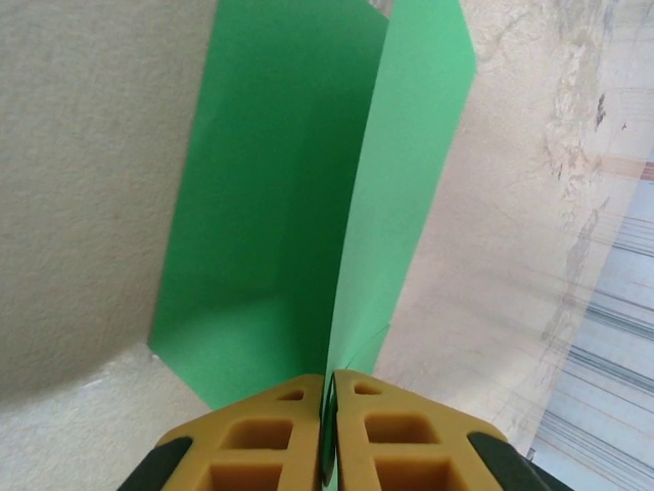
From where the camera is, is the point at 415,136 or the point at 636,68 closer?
the point at 415,136

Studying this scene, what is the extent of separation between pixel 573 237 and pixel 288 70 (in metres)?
0.371

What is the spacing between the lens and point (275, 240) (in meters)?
0.109

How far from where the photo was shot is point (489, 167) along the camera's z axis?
0.650 ft

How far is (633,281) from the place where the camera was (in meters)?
0.570

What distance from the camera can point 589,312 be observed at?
1.972ft

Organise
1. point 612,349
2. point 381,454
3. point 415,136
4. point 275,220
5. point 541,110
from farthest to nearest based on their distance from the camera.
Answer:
point 612,349 → point 541,110 → point 415,136 → point 275,220 → point 381,454

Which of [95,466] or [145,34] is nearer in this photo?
[145,34]

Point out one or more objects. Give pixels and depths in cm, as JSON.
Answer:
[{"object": "paper", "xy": [266, 205], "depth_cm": 10.4}]

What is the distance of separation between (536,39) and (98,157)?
0.204 metres

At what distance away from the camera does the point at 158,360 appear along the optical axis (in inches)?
3.89

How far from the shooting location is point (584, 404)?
1.976ft

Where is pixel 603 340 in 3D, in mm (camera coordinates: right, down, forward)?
(420, 145, 590)

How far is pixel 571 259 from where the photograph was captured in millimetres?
398

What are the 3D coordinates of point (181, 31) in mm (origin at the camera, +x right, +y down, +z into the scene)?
(-28, -42, 79)

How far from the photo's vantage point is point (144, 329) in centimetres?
9.4

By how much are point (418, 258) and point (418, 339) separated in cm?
5.0
